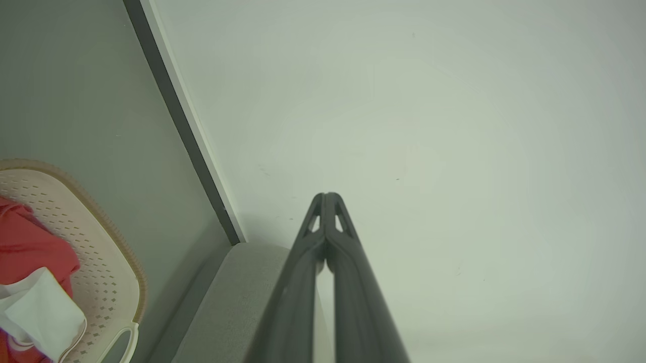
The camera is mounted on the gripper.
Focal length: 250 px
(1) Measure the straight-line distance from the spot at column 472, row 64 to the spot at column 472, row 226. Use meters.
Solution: About 0.480 m.
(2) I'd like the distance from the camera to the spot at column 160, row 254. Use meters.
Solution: About 0.604 m.
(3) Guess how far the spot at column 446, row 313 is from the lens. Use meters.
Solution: About 0.913 m.
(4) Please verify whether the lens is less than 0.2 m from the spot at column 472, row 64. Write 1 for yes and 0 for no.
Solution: 0
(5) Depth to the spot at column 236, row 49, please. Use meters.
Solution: About 0.522 m.
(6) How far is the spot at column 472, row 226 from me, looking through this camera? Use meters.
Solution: About 0.762 m.
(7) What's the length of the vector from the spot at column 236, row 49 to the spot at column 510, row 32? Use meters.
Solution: About 0.575 m.
